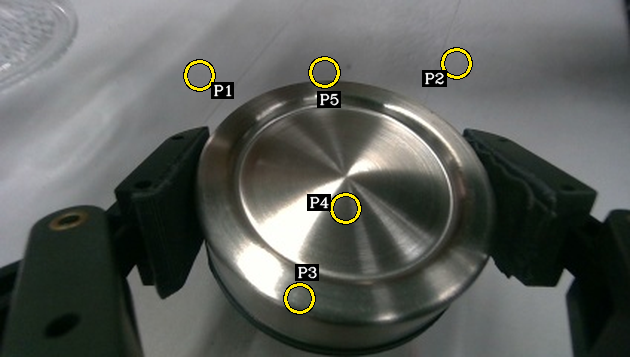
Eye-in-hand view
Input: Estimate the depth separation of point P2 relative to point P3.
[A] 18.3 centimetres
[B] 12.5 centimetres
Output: [B]
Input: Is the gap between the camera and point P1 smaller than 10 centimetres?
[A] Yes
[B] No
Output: [B]
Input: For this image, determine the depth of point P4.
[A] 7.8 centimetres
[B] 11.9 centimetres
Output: [A]
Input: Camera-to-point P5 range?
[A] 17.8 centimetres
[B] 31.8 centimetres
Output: [A]
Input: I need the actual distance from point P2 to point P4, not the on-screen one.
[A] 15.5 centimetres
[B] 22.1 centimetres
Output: [A]
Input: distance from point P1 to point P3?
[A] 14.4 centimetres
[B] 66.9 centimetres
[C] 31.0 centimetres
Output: [A]
